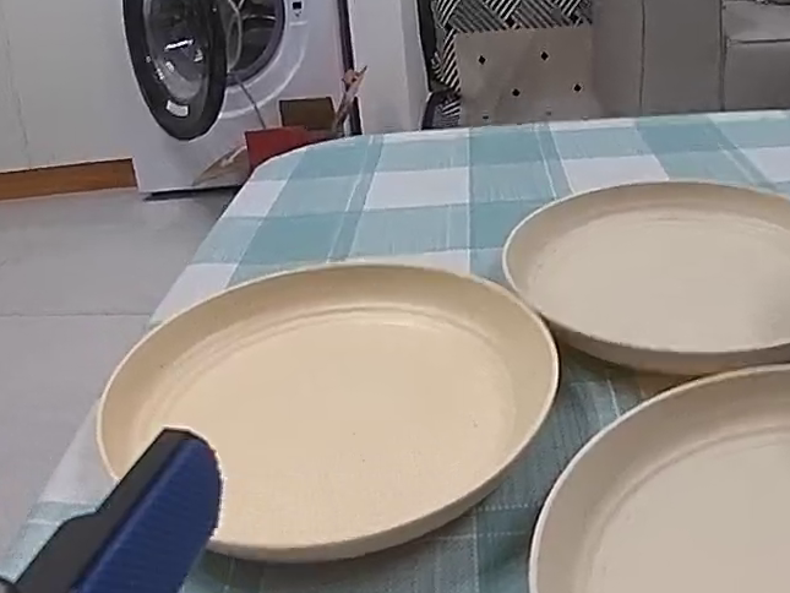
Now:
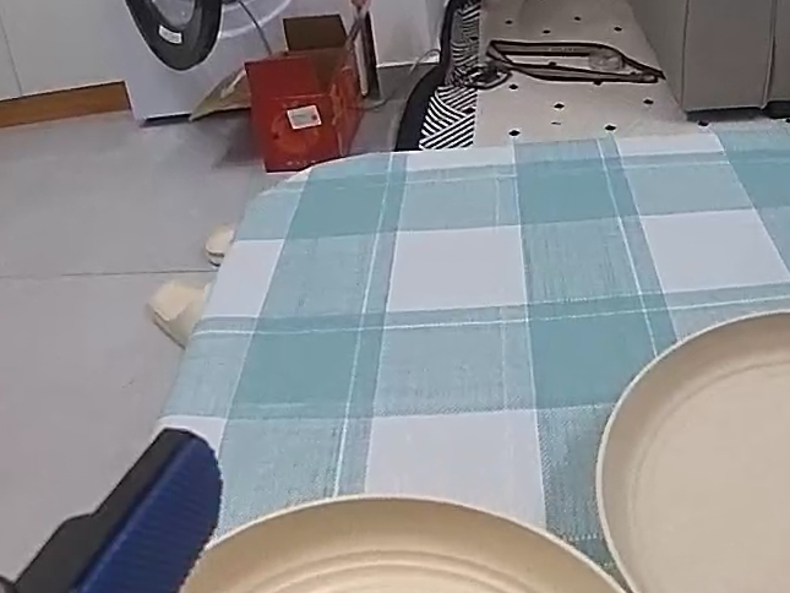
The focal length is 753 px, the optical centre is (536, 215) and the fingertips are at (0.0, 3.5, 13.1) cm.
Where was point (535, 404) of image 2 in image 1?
[469, 247]
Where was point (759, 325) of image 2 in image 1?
[641, 190]
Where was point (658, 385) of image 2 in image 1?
[557, 218]
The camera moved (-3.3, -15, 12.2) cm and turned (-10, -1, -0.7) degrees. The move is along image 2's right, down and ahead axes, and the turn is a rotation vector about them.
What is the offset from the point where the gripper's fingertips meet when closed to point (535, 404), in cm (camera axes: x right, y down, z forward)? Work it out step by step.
Same point in image 1: (469, 247)
Lens distortion: small
Corrected for the turn = (469, 247) rotated by (10, 1, 0.7) degrees = (482, 114)
Disparity in y = 114 - 404 = -290 px
Pixels from centre = 114 - 215 = -101 px
Depth = (focal length * move down - pixels from centre * move ahead) / disparity = (753 * (-15) - (-101) * 12.2) / (-290) = (-11295 - (-1232.2)) / (-290) = -10062.8 / (-290) = 34.7 cm
Right of the camera ≈ 0.0 cm
Down from the camera ≈ 8.9 cm
Offset = (right, down, depth) - fingertips = (0.0, 8.9, 34.7) - (0.0, 3.5, 13.1) = (0.0, 5.4, 21.6) cm
Is that point where the fingertips would close? no
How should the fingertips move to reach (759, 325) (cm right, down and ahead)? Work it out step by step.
Same point in image 1: (641, 190)
Lens distortion: small
Corrected for the turn = (641, 190) rotated by (10, 1, 0.7) degrees = (658, 57)
Disparity in y = 57 - 325 = -268 px
Pixels from centre = 57 - 215 = -158 px
Depth = (focal length * move down - pixels from centre * move ahead) / disparity = (753 * (-15) - (-158) * 12.2) / (-268) = (-11295 - (-1927.6)) / (-268) = -9367.4 / (-268) = 35.0 cm
Right of the camera ≈ 10.8 cm
Down from the camera ≈ 5.3 cm
Offset = (right, down, depth) - fingertips = (10.8, 5.3, 35.0) - (0.0, 3.5, 13.1) = (10.8, 1.8, 21.9) cm
Is that point where the fingertips would close? no
